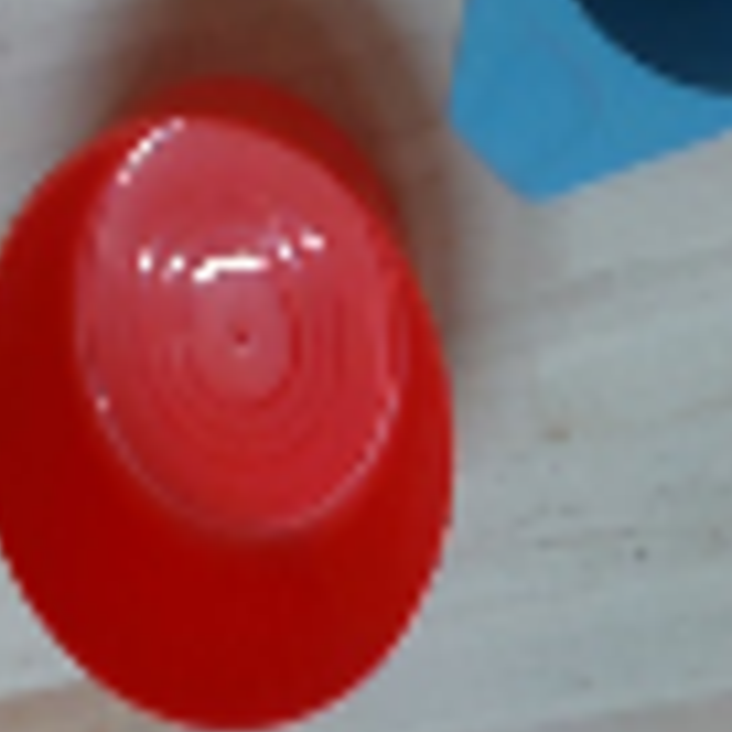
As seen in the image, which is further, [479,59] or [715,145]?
[715,145]

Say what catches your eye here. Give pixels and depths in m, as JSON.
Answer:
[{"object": "red bowl", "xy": [231, 403], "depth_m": 0.371}]

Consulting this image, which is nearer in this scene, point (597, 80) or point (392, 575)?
point (597, 80)

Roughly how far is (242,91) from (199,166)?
23 mm

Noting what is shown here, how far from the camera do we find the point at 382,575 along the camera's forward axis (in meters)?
0.34

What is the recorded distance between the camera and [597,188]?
35.0cm

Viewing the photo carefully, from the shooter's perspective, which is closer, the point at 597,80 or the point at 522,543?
the point at 597,80

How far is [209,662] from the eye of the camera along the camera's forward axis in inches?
14.11

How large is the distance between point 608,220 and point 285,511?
109mm

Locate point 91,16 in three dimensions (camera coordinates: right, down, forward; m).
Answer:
(-0.069, -0.066, 0.347)

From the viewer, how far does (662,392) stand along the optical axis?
0.36 meters

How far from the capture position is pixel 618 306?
358mm

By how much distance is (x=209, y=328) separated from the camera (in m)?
0.37

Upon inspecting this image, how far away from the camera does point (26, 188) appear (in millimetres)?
363

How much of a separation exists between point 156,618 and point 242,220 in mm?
84

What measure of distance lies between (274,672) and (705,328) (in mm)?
136

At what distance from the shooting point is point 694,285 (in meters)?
0.35

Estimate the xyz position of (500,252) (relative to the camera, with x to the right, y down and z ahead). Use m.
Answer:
(0.036, -0.023, 0.356)
